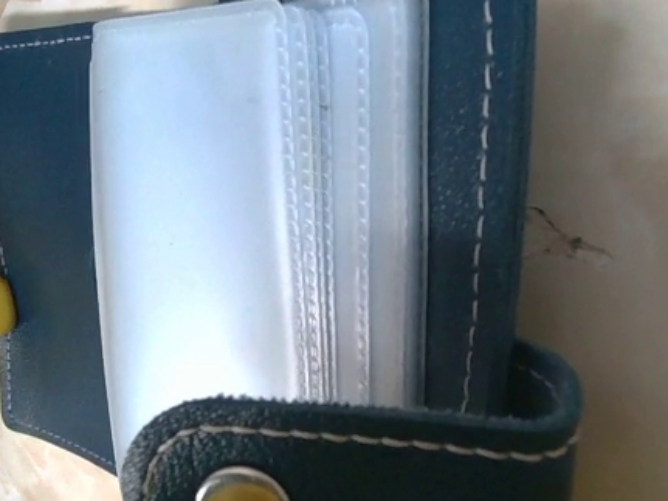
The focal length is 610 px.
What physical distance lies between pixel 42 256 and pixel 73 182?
0.090 feet

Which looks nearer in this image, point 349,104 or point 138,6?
point 349,104

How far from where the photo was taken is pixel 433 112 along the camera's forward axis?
7.2cm

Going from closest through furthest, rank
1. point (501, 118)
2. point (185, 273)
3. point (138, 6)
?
point (501, 118) → point (185, 273) → point (138, 6)

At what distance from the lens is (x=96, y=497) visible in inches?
6.73

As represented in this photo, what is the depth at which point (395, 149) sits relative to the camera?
74mm

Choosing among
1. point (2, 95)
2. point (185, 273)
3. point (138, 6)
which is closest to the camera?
point (185, 273)

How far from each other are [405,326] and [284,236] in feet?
0.069

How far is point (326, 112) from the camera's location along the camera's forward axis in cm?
7.9

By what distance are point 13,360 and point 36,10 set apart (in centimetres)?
9.4

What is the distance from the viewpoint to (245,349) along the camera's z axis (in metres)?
0.092

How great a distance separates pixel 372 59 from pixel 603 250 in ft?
0.118

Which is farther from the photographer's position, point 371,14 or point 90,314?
point 90,314

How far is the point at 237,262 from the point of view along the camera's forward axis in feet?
0.298

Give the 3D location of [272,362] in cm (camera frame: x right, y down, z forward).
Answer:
(-0.9, 1.6, 8.8)

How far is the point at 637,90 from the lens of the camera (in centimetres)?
6.6

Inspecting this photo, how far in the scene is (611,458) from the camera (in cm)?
7.2

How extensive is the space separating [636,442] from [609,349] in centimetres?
1.2

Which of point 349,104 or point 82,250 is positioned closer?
point 349,104

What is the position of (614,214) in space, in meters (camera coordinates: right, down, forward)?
(0.033, -0.004, 0.069)

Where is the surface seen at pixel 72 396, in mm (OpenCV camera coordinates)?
(-66, 37, 159)

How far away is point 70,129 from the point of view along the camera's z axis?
0.451ft

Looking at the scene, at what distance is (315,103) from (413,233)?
2.1cm
